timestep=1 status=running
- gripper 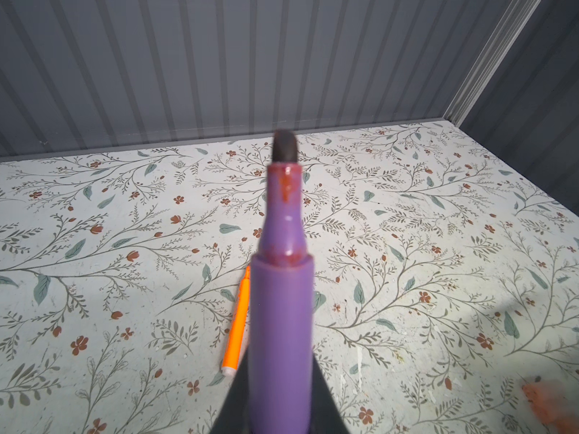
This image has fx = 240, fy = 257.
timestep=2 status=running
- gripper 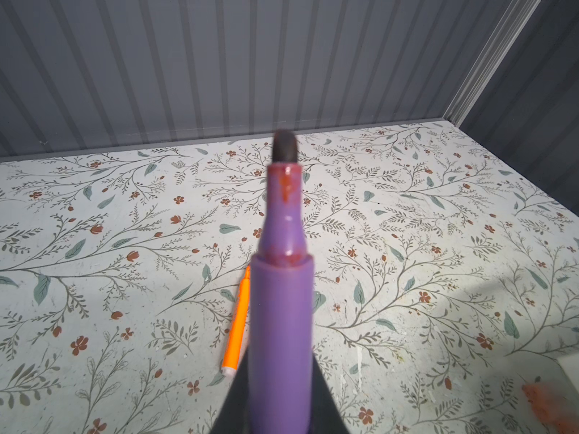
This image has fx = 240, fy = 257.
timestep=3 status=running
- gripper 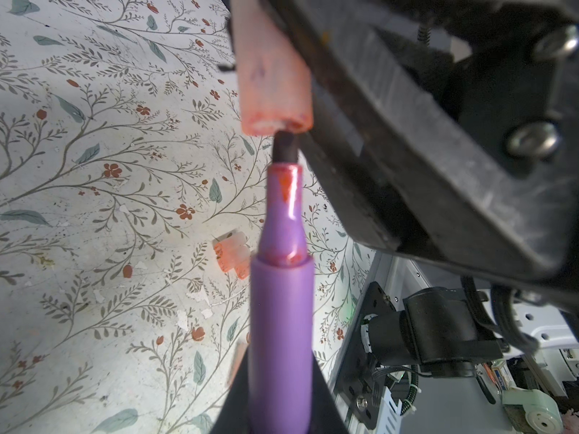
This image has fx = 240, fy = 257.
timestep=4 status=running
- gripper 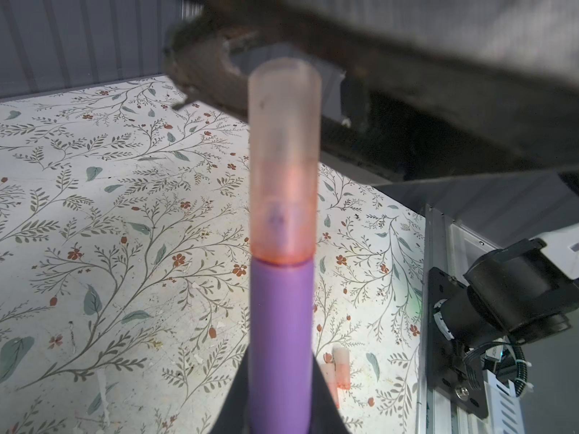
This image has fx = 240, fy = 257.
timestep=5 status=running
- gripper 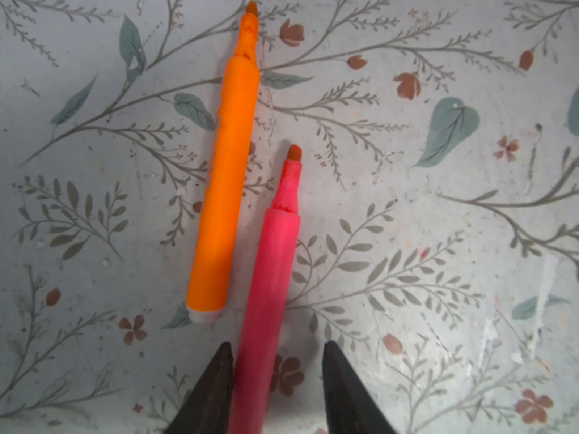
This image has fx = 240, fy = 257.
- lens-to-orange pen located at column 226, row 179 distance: 3.7 inches
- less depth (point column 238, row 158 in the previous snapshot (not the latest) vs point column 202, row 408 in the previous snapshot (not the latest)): Point column 202, row 408 in the previous snapshot (not the latest)
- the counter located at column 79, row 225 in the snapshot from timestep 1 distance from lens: 13.1 inches
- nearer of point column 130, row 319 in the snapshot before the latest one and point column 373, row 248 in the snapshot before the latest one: Point column 130, row 319 in the snapshot before the latest one
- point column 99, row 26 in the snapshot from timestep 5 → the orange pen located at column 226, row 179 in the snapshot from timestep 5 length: 3.7 inches
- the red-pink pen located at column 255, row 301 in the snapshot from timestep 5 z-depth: 3.7 inches
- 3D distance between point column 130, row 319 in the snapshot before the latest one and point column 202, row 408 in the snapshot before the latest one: 4.1 inches
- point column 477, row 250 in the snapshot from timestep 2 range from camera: 15.9 inches
